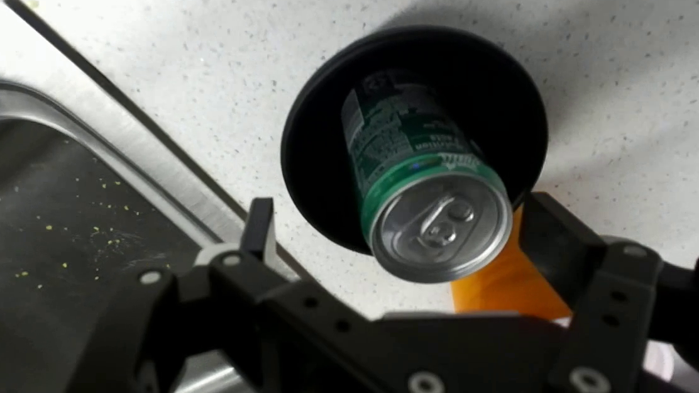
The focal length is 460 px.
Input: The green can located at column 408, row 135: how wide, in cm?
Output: 5.4 cm
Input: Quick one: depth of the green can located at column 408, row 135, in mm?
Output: 187 mm
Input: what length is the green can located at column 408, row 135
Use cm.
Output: 10.1 cm
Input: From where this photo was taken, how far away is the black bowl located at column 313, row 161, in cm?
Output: 25.0 cm
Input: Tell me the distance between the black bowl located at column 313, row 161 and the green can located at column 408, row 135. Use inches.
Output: 2.9 in
